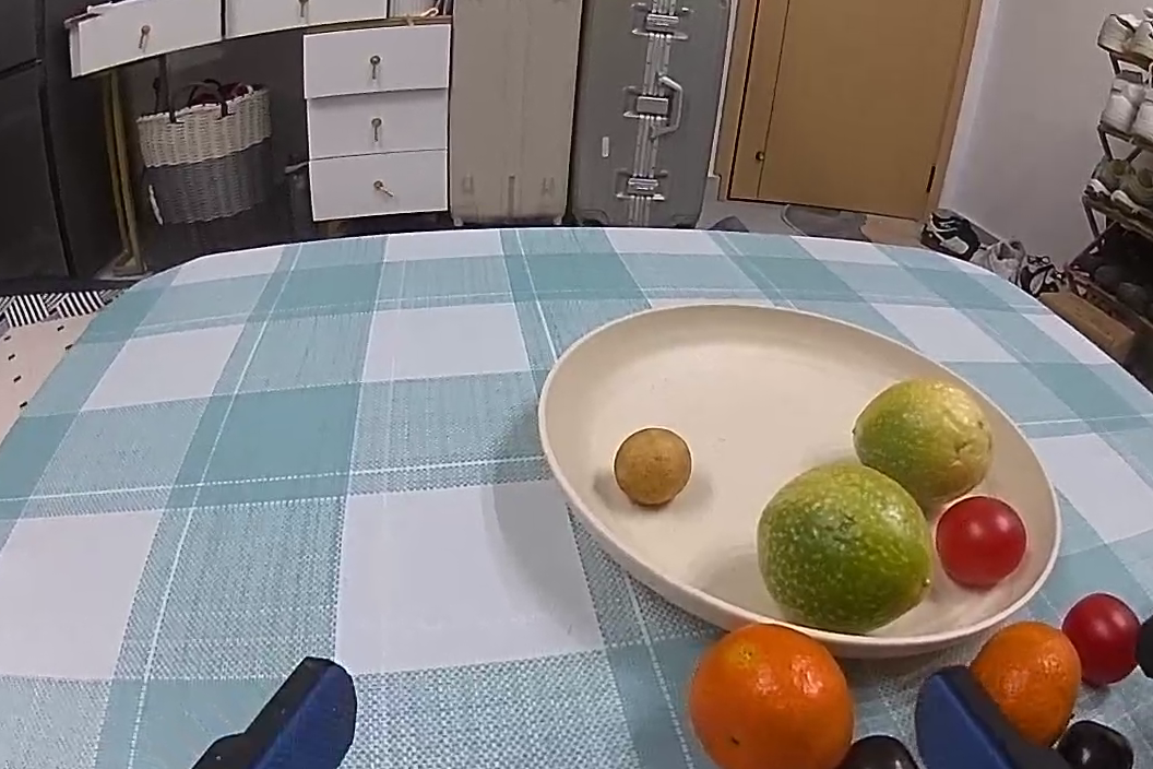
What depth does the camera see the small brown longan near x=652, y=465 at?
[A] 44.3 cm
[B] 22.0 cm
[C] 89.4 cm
B
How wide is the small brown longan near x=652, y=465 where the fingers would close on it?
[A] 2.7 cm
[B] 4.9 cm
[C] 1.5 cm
A
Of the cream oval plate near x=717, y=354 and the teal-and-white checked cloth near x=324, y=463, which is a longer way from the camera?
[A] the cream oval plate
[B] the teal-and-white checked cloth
A
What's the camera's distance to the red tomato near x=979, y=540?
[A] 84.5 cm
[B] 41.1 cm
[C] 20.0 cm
C
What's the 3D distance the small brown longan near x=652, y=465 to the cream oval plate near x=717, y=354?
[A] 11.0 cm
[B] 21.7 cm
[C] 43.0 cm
A
